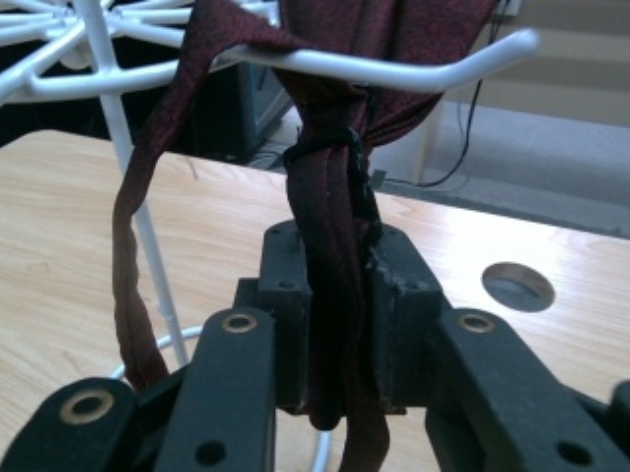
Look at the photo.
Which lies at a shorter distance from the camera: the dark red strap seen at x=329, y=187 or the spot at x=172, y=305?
the dark red strap seen at x=329, y=187

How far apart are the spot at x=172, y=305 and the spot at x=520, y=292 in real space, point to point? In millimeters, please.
245mm

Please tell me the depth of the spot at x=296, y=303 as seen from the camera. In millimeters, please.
77mm

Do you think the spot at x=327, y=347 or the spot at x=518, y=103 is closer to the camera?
the spot at x=327, y=347

